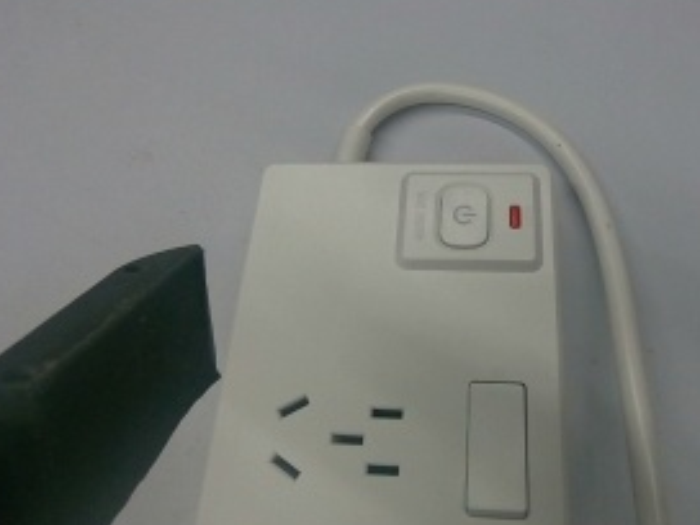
To widen the gap between the lit red lamp and the strip by nudging only the strip, which side of the strip do you touch, left or right, in the camera's view? Answer: right
If a tool sweeps the strip leftward in the camera image, does the strip get closer to the lit red lamp? Answer: no
